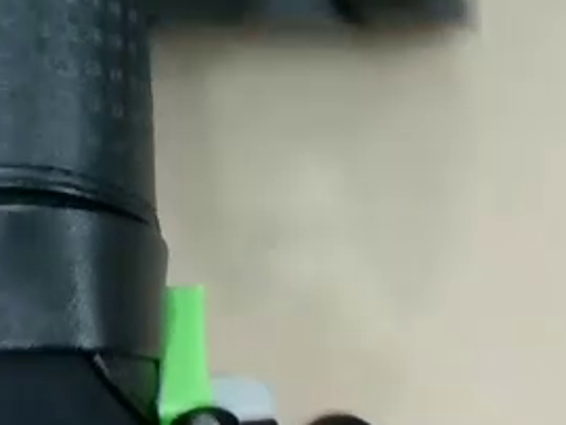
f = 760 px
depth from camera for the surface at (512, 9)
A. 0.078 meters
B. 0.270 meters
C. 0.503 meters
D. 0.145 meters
C. 0.503 meters
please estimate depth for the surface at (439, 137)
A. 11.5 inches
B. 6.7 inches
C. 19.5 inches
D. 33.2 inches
C. 19.5 inches
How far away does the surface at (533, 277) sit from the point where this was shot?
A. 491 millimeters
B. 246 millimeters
A. 491 millimeters
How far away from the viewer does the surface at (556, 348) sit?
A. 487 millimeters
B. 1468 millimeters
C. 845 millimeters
A. 487 millimeters
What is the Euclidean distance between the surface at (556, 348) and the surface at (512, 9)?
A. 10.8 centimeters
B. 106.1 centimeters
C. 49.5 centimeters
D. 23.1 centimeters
D. 23.1 centimeters
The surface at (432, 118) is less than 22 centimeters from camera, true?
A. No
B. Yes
A. No
